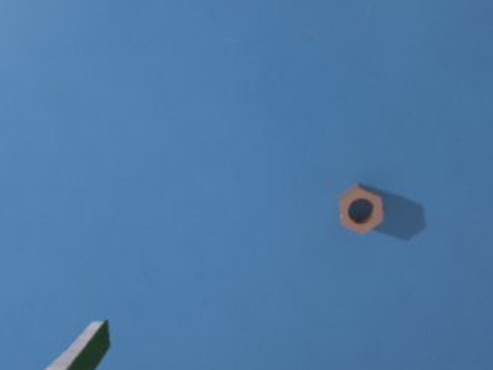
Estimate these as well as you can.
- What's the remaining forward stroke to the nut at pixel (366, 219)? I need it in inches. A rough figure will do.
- 4 in in the pointing direction.
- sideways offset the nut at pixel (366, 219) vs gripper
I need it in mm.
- It's 26 mm to the right.
